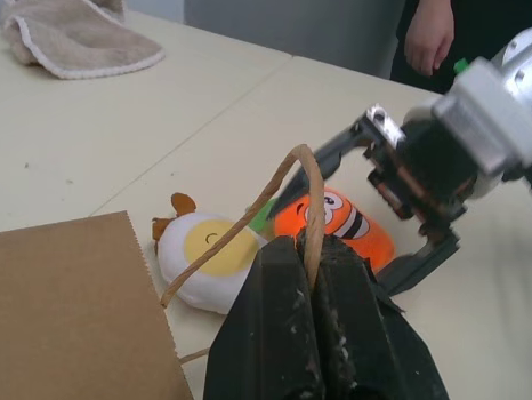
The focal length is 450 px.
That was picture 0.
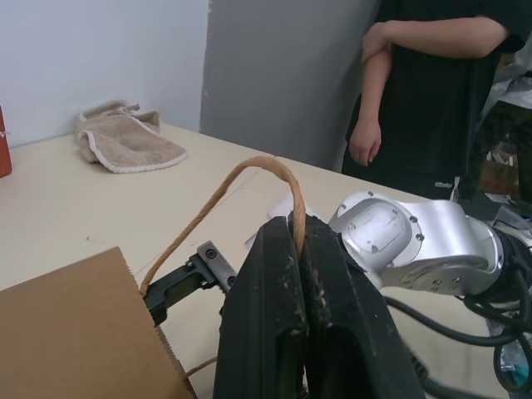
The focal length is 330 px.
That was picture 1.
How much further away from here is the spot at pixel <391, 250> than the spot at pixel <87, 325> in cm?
7.6 cm.

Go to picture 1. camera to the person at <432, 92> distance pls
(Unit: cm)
84.0 cm.

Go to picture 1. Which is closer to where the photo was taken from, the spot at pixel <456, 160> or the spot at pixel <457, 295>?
The spot at pixel <457, 295>.

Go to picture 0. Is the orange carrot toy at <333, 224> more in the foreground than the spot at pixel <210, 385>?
No.

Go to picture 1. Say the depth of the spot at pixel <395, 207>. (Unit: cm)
22.7 cm.

